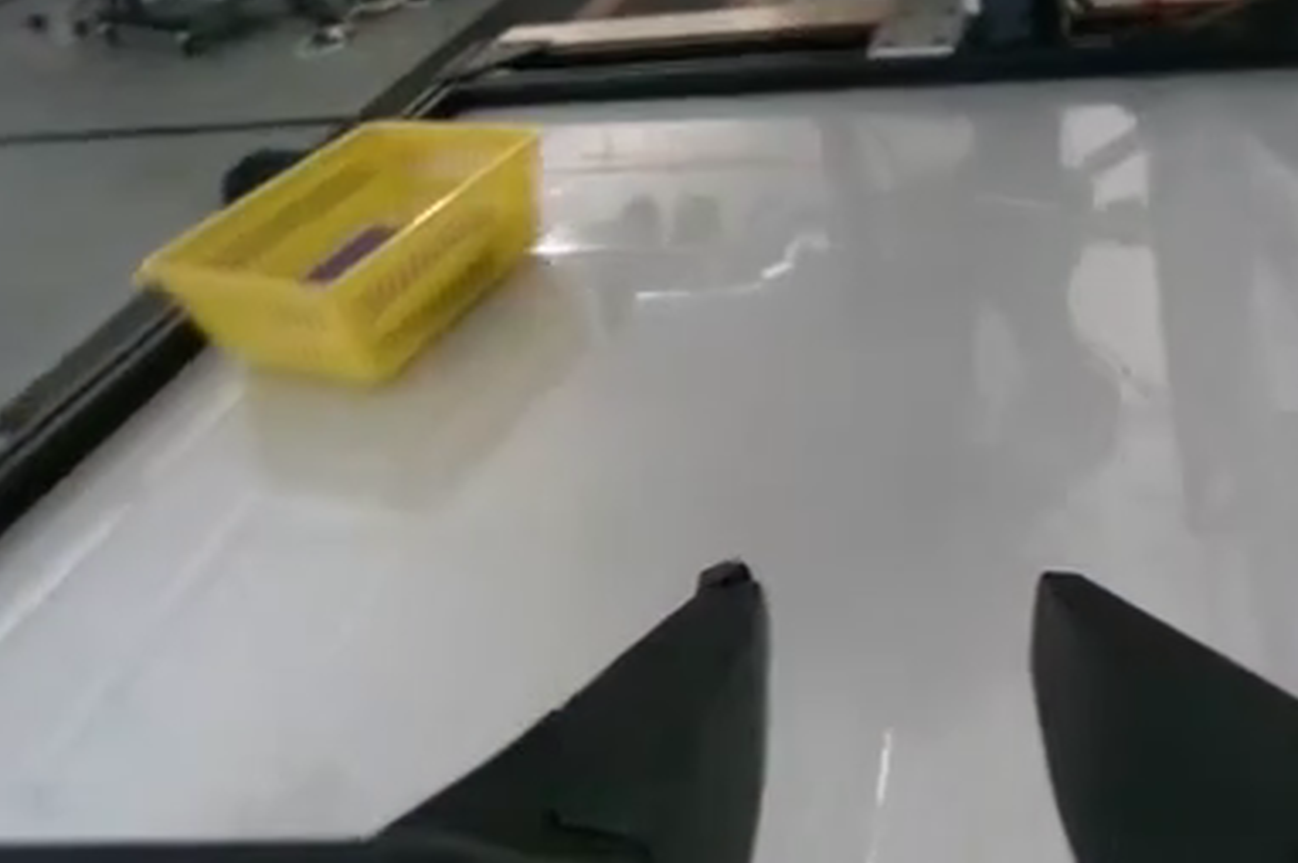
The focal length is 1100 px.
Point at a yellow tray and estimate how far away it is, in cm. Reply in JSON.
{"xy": [344, 297], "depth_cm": 43.7}
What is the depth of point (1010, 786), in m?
0.28
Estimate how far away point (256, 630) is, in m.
0.36
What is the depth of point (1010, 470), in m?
0.37
